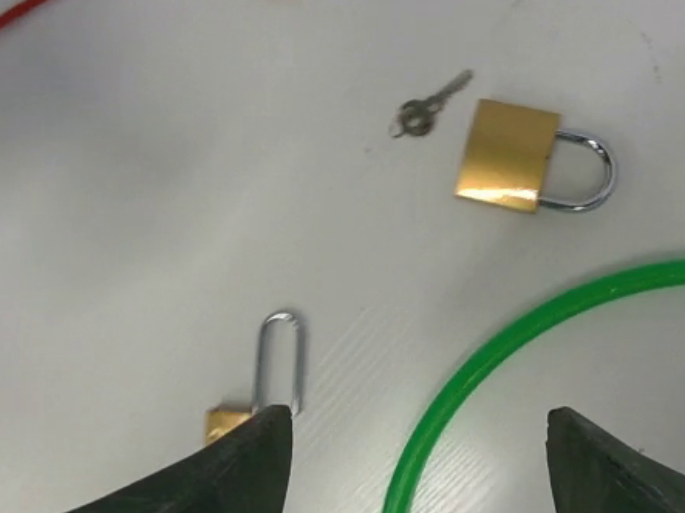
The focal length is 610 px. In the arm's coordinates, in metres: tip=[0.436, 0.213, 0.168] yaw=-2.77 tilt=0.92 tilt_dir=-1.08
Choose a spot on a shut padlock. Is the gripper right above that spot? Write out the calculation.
Shut padlock: pixel (506, 156)
Spot straight below the gripper: (471, 395)
Offset right in the picture ≈ 0.019 m
Offset up in the picture ≈ 0.111 m
Picture right, in the arm's axes = (cos(yaw), sin(yaw)) = (cos(-2.77), sin(-2.77)) = (-0.932, -0.363)
Picture up, in the arm's axes = (-sin(yaw), cos(yaw)) = (0.363, -0.932)
Move = offset right × picture right + offset up × picture up = 0.019 × (-0.932, -0.363) + 0.111 × (0.363, -0.932) = (0.023, -0.110) m
Goal = tip + move = (0.436, 0.213) + (0.023, -0.110) = (0.459, 0.103) m
Distance to move = √(0.023² + (-0.110)²) = 0.112 m
Lined up (within 0.02 m)? 0.112 ≥ 0.02, so no
